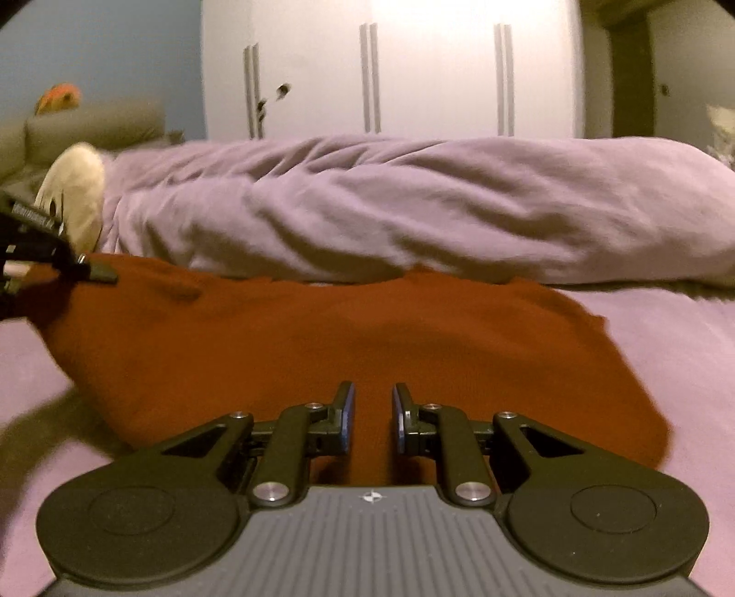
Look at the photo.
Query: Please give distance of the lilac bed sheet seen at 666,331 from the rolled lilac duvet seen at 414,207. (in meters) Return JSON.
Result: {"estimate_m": 0.31}
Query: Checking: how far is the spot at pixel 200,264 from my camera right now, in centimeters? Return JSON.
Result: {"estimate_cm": 43}
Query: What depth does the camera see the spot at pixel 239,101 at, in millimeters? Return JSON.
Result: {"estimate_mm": 1922}
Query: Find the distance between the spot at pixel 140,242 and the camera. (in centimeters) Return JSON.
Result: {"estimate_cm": 45}
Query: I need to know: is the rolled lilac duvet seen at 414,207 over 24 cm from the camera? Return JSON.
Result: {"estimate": true}
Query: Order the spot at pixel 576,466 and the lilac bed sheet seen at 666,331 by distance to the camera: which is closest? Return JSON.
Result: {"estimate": "spot at pixel 576,466"}
